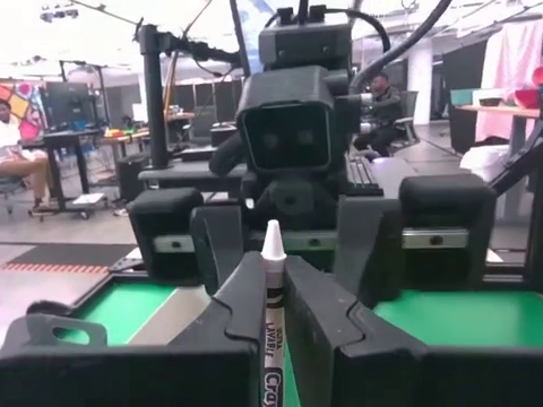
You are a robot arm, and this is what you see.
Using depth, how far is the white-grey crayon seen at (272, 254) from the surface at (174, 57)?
approx. 1.06 metres
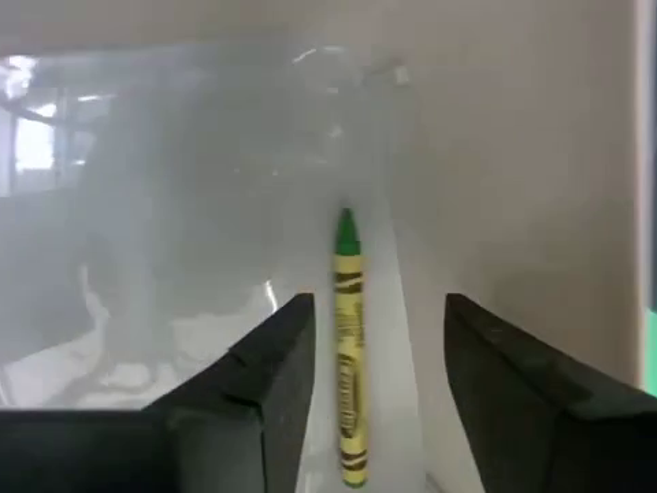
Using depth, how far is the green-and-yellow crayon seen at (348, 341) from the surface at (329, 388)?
approx. 0.02 metres
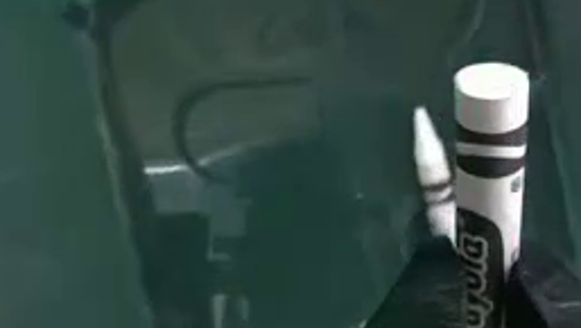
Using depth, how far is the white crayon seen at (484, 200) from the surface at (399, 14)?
approx. 0.13 metres
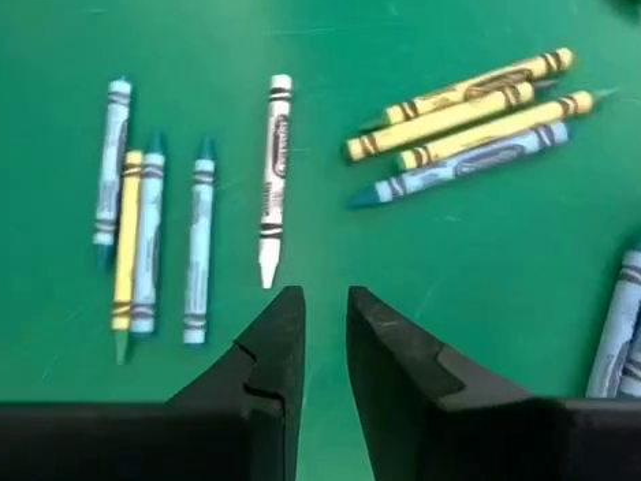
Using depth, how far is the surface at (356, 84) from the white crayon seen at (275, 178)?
approx. 0.06 metres
